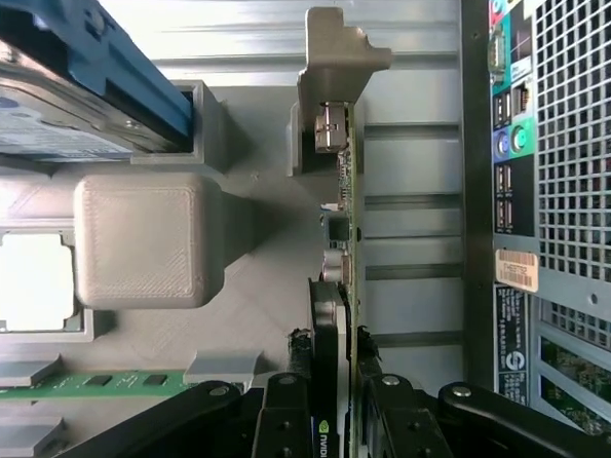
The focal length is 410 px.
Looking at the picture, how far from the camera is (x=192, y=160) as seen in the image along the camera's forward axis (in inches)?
7.35

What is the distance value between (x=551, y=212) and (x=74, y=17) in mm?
176

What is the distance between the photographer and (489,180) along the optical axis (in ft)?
0.700

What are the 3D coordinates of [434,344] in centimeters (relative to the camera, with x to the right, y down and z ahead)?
(7.5, 6.7, 23.4)

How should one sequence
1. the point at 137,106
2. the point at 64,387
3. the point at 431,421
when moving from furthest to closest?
the point at 64,387 → the point at 137,106 → the point at 431,421

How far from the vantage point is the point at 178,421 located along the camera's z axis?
86 mm

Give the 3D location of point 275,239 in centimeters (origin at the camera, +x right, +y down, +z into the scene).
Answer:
(-1.7, 0.6, 22.7)

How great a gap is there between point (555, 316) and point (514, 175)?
73 millimetres

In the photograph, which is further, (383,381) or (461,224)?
(461,224)

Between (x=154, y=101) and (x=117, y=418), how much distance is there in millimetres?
183

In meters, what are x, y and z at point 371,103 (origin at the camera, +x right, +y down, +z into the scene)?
(0.038, -0.072, 0.229)

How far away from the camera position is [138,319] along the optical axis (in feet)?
0.741

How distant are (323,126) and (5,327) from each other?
0.656ft

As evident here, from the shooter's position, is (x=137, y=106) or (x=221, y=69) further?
(x=221, y=69)

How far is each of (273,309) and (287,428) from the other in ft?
0.481

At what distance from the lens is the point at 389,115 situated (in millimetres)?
230

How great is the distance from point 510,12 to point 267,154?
0.457 feet

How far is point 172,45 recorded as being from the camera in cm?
22.7

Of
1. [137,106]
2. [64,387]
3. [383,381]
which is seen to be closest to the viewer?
[383,381]

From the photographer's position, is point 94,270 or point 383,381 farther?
point 383,381

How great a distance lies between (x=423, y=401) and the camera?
9.9 centimetres

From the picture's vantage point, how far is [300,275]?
0.228 m

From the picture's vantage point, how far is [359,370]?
125 mm
